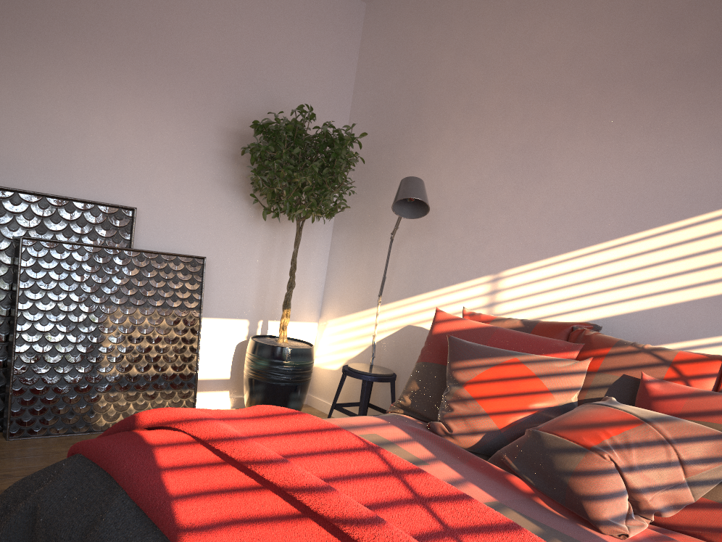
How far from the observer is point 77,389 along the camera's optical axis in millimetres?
3384

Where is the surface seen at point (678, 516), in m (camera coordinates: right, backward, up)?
(0.98, -1.95, -0.76)

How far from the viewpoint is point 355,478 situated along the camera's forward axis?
1.74 meters

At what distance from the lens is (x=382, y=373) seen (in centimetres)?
378

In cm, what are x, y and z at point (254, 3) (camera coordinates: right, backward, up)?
(-66, -408, 165)

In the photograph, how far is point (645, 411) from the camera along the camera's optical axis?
213 centimetres

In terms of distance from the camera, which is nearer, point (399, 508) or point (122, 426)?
point (399, 508)

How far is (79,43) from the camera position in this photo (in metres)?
3.44

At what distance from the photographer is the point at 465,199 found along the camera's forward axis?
150 inches

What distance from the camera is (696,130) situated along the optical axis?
9.39ft

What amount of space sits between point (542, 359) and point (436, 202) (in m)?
1.54

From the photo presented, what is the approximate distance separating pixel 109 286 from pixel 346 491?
7.65 ft

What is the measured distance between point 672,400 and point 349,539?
4.70ft

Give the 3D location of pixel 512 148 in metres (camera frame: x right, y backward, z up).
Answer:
(0.84, -3.59, 0.67)

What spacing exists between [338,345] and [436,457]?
93.4 inches

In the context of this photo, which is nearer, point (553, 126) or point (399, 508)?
point (399, 508)

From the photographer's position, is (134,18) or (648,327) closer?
(648,327)

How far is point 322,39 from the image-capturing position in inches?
175

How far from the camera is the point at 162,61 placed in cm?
374

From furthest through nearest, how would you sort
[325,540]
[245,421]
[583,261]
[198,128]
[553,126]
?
[198,128] > [553,126] > [583,261] > [245,421] > [325,540]

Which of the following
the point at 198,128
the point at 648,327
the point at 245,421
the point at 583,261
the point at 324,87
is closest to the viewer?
the point at 245,421

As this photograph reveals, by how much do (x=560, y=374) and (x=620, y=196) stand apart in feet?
3.31

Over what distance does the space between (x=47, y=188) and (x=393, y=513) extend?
2743 millimetres
